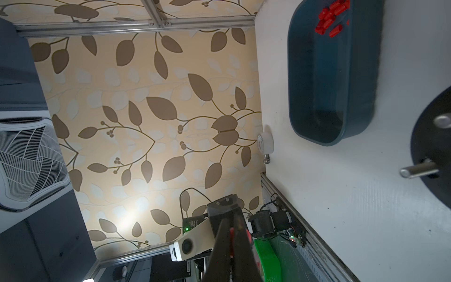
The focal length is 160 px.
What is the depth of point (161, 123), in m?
0.79
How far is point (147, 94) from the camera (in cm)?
75.9
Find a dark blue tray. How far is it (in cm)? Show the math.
Position in the image: (332, 66)
Edges: (288, 72), (377, 72)
Span in pixels = 377 − 288 = 89 px
Real span ≈ 16.4 cm
Distance from the camera = focal length × real span / span in pixels = 160 × 16.4 / 89 = 29.5 cm
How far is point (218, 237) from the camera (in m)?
0.08
